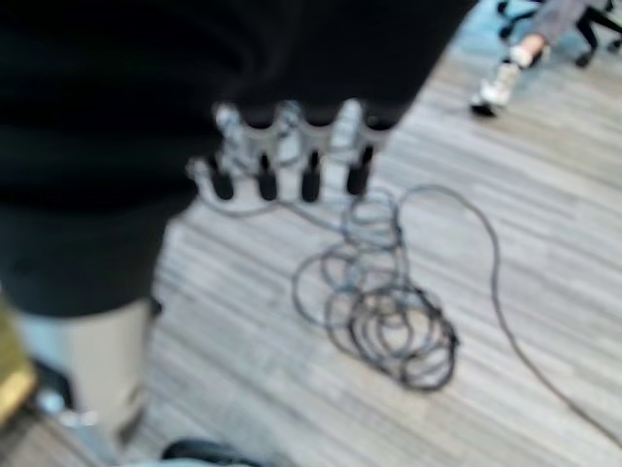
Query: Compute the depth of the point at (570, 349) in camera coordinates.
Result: roughly 0.616 metres
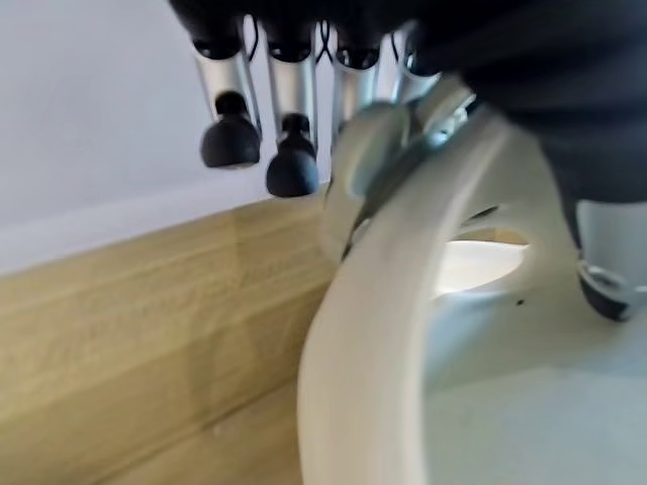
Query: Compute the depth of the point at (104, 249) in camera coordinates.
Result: roughly 0.205 metres
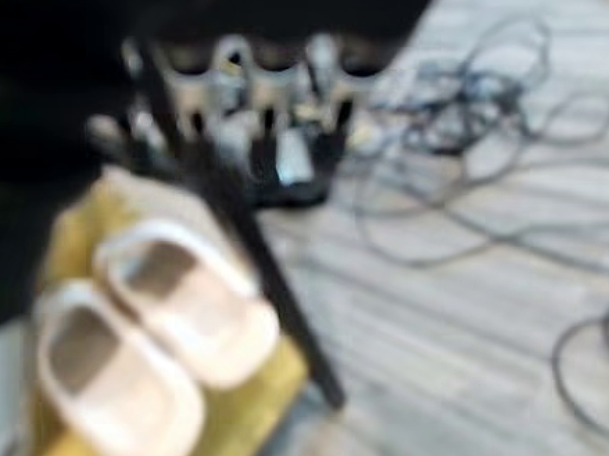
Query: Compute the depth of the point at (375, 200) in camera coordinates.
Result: roughly 0.922 metres
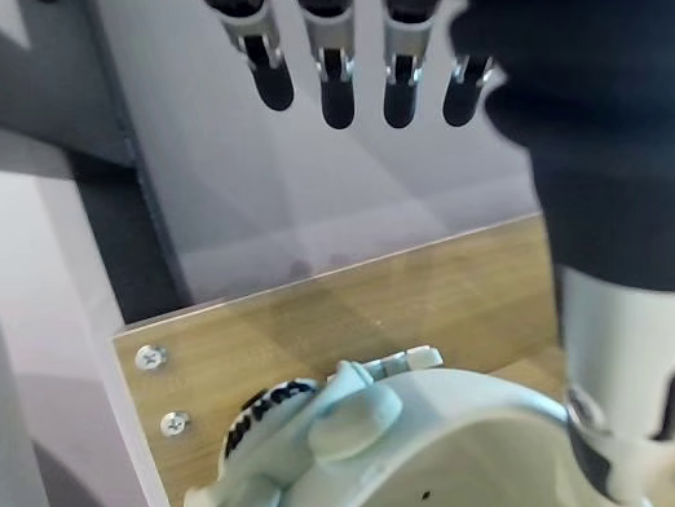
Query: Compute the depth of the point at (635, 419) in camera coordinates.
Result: roughly 0.069 metres
